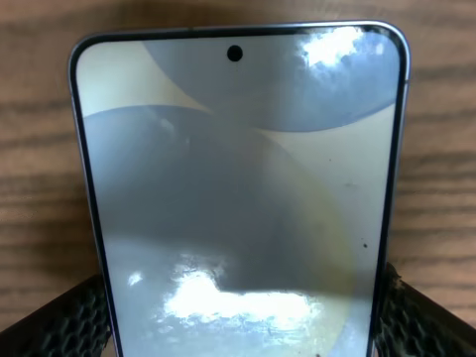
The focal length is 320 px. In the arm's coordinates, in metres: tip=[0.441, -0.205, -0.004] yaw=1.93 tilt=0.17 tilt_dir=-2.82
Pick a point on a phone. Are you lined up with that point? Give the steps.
Phone: at (240, 118)
Spot straight below the gripper: (227, 293)
Gap right in the picture ≈ 0.002 m
Gap up in the picture ≈ 0.051 m
Picture right, in the arm's axes = (cos(yaw), sin(yaw)) = (cos(1.93), sin(1.93)) = (-0.352, 0.936)
Picture up, in the arm's axes = (-sin(yaw), cos(yaw)) = (-0.936, -0.352)
Move = gap right * picture right + gap up * picture up = 0.002 * (-0.352, 0.936) + 0.051 * (-0.936, -0.352) = (-0.048, -0.016) m
Target = tip + move = (0.441, -0.205) + (-0.048, -0.016) = (0.393, -0.221) m
Length of the move = sqrt((-0.048)^2 + (-0.016)^2) = 0.051 m
Lined up (within 0.02 m)? 0.051 >= 0.02, so no
